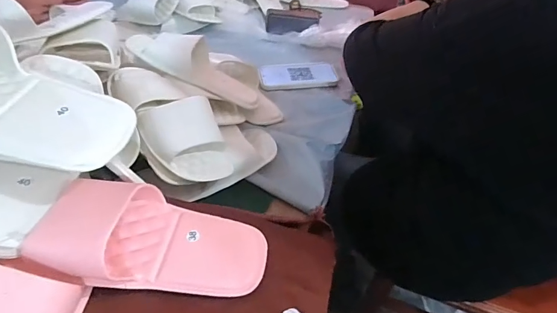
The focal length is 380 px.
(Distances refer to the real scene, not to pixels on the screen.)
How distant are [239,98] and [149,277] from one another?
0.390 meters

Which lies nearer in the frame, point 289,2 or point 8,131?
point 8,131

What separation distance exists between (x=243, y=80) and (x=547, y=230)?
0.564m

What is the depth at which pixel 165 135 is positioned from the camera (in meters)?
0.497

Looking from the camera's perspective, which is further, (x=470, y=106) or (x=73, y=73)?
(x=470, y=106)

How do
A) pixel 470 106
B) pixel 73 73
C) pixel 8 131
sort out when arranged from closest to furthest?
pixel 8 131 → pixel 73 73 → pixel 470 106

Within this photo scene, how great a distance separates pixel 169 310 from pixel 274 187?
28.1 centimetres

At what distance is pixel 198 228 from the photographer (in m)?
0.377

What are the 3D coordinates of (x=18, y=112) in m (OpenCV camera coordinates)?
(-0.229, -0.039, 0.339)

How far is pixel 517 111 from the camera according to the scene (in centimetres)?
48.6

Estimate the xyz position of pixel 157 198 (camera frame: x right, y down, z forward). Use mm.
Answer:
(-122, 43, 385)

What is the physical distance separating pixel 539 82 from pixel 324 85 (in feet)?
1.352

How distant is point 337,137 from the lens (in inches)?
27.26

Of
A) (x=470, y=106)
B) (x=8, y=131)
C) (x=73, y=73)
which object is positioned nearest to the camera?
(x=8, y=131)

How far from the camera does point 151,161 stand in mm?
505

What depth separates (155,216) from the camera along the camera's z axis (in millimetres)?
377

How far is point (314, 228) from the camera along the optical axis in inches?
16.48

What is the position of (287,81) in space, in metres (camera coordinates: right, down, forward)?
(0.018, -0.157, 0.803)

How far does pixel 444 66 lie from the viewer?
513 millimetres

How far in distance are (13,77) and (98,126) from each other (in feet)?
0.362

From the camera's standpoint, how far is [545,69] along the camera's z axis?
45.3cm

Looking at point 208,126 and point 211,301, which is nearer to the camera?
point 211,301
